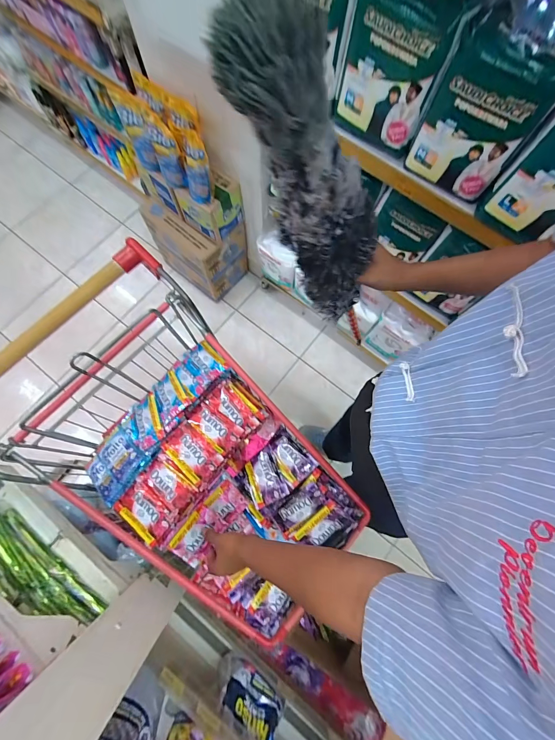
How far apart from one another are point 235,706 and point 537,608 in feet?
2.593

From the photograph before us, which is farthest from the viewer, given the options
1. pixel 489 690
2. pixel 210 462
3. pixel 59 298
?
pixel 59 298

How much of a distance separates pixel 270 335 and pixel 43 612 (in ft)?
4.019

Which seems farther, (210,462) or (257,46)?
(210,462)

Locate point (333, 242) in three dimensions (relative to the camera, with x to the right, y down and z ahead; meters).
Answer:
(0.070, -0.159, 0.384)

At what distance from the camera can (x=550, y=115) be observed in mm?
503

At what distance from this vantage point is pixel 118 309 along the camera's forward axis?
1528mm

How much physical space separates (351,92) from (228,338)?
40.47 inches

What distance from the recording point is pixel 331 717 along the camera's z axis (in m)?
0.951

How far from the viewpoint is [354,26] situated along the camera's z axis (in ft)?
1.879

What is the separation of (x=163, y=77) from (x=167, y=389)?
92.1 centimetres

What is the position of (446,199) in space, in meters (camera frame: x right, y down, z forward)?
(0.373, -0.377, 0.680)

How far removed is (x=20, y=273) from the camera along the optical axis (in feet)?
4.905

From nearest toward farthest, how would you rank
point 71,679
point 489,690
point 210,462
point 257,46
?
point 489,690, point 257,46, point 71,679, point 210,462

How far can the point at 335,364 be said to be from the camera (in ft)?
4.894

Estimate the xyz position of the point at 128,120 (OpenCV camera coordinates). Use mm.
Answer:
(-467, -784, 969)

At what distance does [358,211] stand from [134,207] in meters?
1.709

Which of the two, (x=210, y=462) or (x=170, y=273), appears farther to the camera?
(x=170, y=273)

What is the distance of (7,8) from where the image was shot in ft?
4.210

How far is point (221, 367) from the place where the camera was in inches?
24.83

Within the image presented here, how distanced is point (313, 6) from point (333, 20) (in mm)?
44

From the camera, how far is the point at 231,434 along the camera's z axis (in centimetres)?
61.3

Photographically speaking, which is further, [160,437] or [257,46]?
[160,437]
